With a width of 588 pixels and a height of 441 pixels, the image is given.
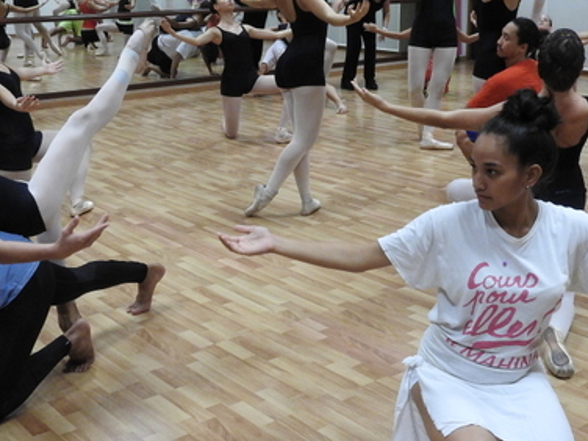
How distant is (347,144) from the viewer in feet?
21.4

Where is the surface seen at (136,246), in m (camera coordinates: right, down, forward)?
(-0.80, 0.13, 4.21)

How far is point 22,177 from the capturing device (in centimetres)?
397

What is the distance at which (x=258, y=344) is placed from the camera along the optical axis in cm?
313

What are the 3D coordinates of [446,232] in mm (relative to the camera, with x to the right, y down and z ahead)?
(371, 28, 2024)

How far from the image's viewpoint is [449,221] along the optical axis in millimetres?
2029

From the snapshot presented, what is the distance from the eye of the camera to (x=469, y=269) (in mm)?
1997

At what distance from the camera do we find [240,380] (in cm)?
285

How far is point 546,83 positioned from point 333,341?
1.21 m

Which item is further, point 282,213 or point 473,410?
point 282,213

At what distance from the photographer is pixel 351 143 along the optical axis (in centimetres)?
658

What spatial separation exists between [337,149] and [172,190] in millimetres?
1581

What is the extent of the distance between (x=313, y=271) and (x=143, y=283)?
0.87m

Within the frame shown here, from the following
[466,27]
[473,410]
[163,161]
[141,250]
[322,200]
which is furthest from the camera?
[466,27]

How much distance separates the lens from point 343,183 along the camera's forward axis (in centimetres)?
536

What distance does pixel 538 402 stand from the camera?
6.71ft

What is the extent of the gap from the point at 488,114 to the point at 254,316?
4.00ft

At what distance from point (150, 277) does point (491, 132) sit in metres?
1.82

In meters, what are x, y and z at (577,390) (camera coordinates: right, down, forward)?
(0.94, 0.56, 2.76)

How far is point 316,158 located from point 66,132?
3275 millimetres

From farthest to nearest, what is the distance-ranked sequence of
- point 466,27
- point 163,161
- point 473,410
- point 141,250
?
1. point 466,27
2. point 163,161
3. point 141,250
4. point 473,410

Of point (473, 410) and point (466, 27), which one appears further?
point (466, 27)

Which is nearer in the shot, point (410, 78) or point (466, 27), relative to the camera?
point (410, 78)
